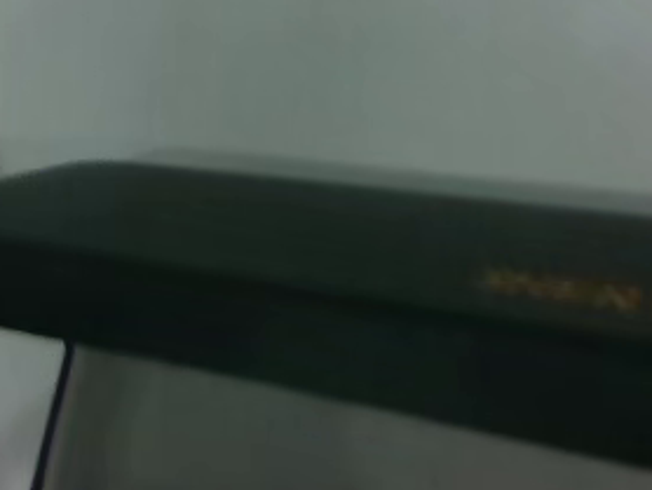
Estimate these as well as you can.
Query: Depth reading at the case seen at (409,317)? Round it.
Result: 20cm.
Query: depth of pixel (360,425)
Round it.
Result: 28cm.
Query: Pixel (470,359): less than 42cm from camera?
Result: Yes.
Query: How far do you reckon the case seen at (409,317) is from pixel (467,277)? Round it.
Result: 2cm.
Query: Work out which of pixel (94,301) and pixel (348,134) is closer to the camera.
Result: Pixel (94,301).
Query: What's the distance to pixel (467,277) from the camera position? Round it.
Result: 21cm.
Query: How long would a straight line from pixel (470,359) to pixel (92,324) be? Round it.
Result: 7cm.
